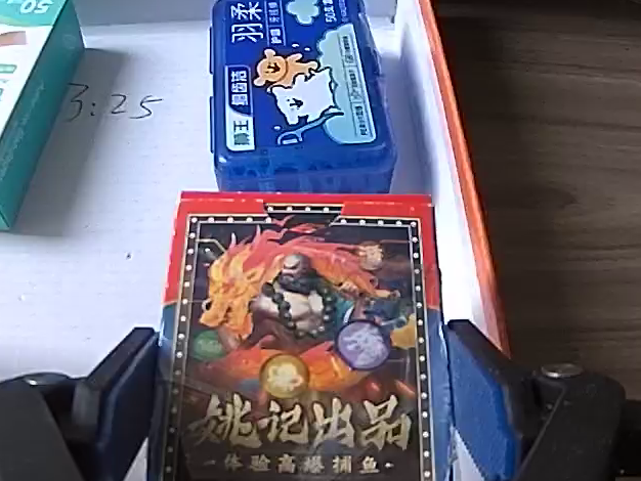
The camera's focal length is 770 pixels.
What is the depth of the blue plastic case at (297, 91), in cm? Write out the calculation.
Actual span ≈ 5.7 cm
Edges: (212, 91), (382, 91)
Span in the image = 382 − 212 = 170 px
Distance = focal length × actual span / span in the image = 770 × 5.7 / 170 = 25.8 cm
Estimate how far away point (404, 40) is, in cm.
30.4
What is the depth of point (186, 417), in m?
0.126
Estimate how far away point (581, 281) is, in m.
0.246
